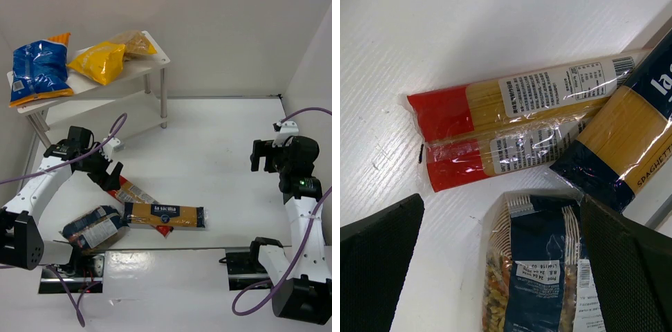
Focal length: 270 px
Operator: distance camera the point at 591,175
Give it in millimeters.
Robot: 227 mm
Operator: What depth does the camera see the blue pasta bag at 535,277 at? Give it in millimeters.
Robot: 229 mm
Operator: What distance separates the blue pasta bag at 535,277 from the point at 439,83? Give it in millimeters.
Robot: 184 mm
Operator: From where this photo was taken, how far away is the point at 524,153? Give it in millimeters.
Robot: 239 mm
Operator: Could you estimate how far the point at 493,286 is from the camera? Give it in millimeters.
Robot: 250 mm
Operator: distance from camera to the point at 464,169? Give it in millimeters.
Robot: 234 mm
Operator: is the camera less than 40 mm away from the point at 341,269
Answer yes or no.
Robot: no
Operator: Compute the norm of the vector from the point at 638,306 to the point at 493,286. Give it in millimeters.
Robot: 193 mm
